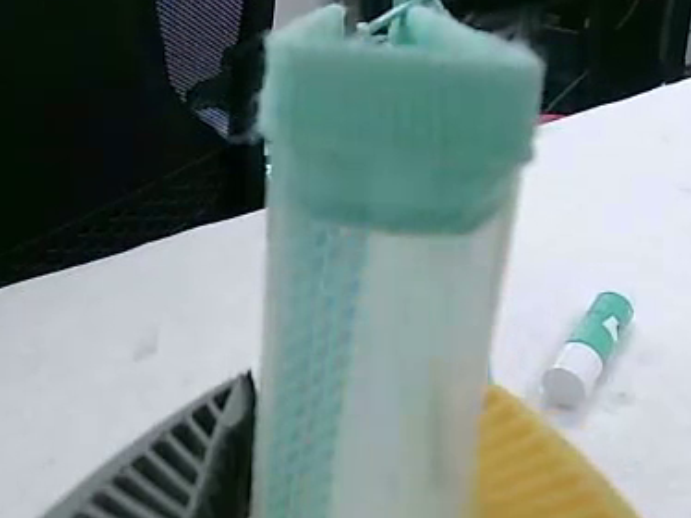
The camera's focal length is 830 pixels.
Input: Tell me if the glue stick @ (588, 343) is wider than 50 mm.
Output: nope
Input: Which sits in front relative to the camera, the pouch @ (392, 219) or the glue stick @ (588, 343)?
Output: the pouch
